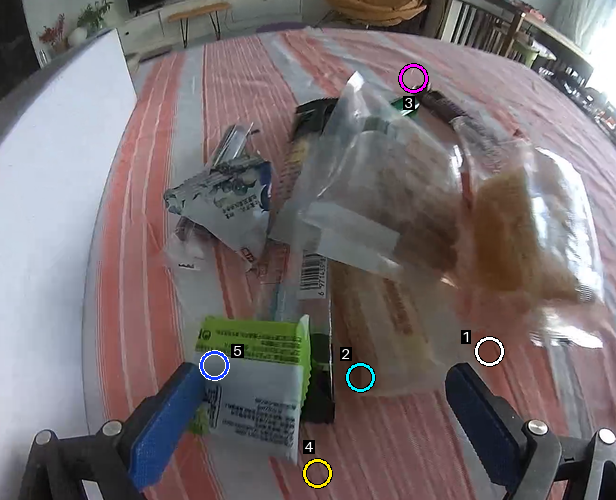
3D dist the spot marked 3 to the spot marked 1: 31.0cm
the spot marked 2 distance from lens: 12.1cm
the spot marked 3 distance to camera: 28.8cm
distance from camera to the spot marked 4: 9.7cm
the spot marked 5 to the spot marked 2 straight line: 6.5cm
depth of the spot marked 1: 12.7cm
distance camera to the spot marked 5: 10.5cm
